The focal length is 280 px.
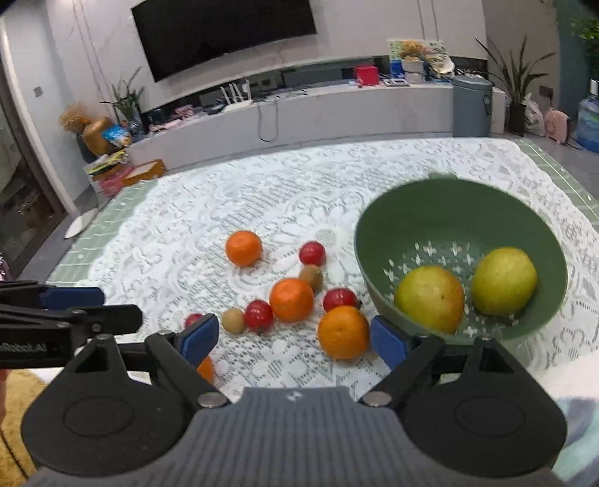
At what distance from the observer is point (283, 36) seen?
54.72 inches

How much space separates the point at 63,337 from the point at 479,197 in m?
0.362

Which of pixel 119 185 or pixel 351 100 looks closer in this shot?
pixel 351 100

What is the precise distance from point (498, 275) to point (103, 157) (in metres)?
2.562

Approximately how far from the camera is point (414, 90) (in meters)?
1.376

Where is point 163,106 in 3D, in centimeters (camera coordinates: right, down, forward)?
(-110.1, -121.8, 193.8)

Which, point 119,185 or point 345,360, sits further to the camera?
point 119,185

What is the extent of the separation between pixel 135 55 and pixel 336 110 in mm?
1623

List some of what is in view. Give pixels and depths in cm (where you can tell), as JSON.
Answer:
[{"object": "green bowl", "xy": [411, 209], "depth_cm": 28.3}, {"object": "small red fruit", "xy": [192, 319]}]

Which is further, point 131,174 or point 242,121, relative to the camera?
point 131,174

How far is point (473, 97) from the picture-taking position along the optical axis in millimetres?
1126

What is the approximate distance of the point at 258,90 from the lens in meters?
1.721

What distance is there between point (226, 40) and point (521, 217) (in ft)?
6.385

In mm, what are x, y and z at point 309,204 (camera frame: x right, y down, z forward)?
(22, -73, 429)

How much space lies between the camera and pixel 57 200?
6.615 ft

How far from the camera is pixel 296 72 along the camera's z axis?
65.77 inches

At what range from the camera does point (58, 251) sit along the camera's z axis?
5.328 ft

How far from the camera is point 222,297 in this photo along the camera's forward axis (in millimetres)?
325
